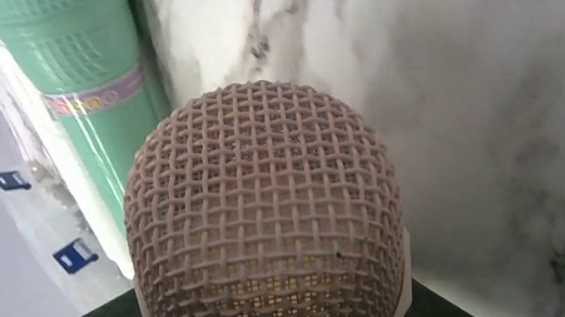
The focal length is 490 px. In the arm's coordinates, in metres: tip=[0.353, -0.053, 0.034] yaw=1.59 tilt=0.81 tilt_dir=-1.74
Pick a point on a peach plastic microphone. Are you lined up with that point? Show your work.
Peach plastic microphone: at (268, 241)
Where the gripper would land, going straight down: (327, 222)
Offset right in the picture: about 0.033 m, after correcting for the viewing angle (in raw pixels, the point is left of the landing spot)
Offset up in the picture: about 0.056 m, after correcting for the viewing angle (in raw pixels, the point is below the landing spot)
Picture right, in the arm's axes = (cos(yaw), sin(yaw)) = (cos(1.59), sin(1.59)) = (-0.019, 1.000)
Picture up, in the arm's axes = (-sin(yaw), cos(yaw)) = (-1.000, -0.019)
Move = offset right * picture right + offset up * picture up = 0.033 * (-0.019, 1.000) + 0.056 * (-1.000, -0.019) = (-0.057, 0.032) m
New position = tip + move = (0.353, -0.053) + (-0.057, 0.032) = (0.296, -0.021) m
Length of the move = sqrt((-0.057)^2 + 0.032^2) = 0.065 m
Lined up (within 0.02 m)? 0.065 >= 0.02, so no
